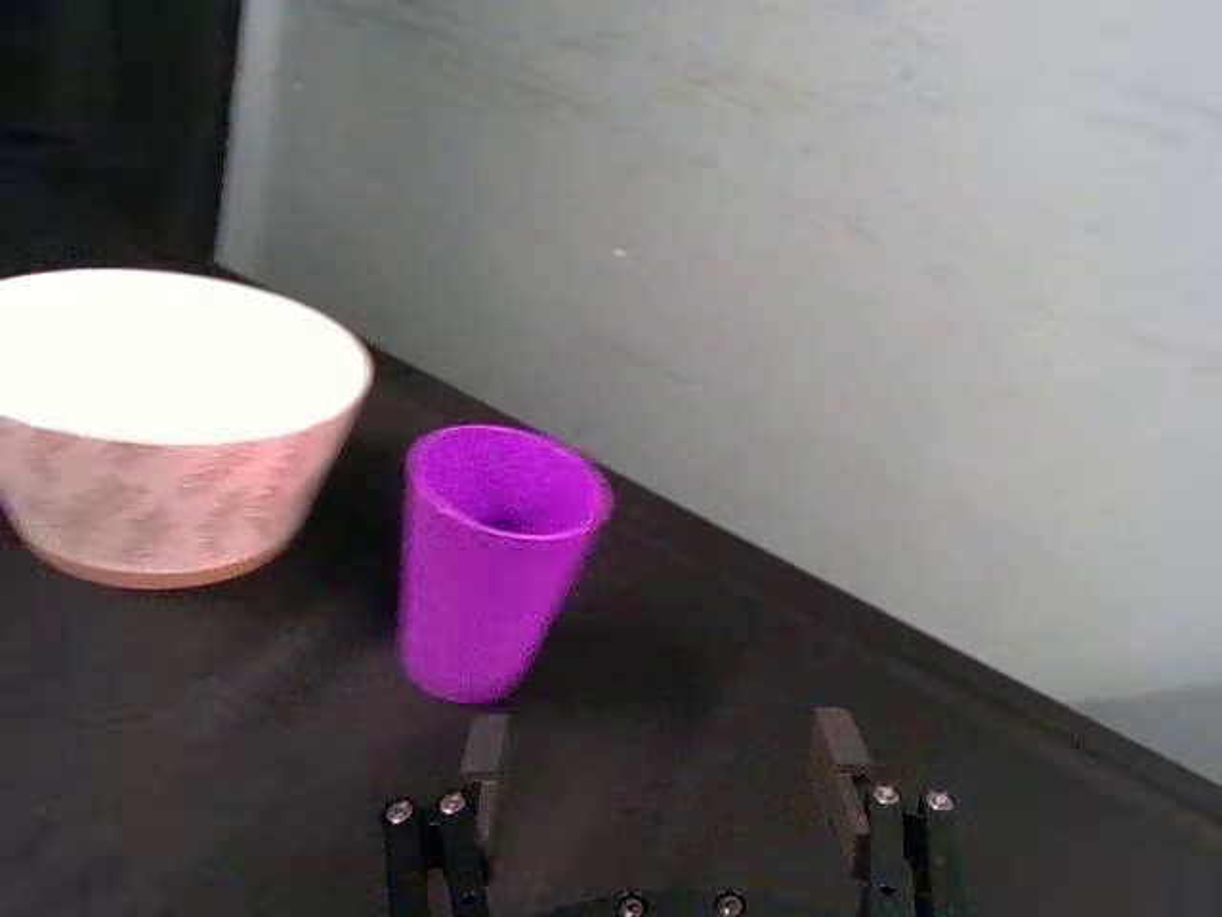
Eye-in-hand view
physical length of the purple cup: 9.6 cm
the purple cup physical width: 5.7 cm
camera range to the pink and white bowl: 32.1 cm
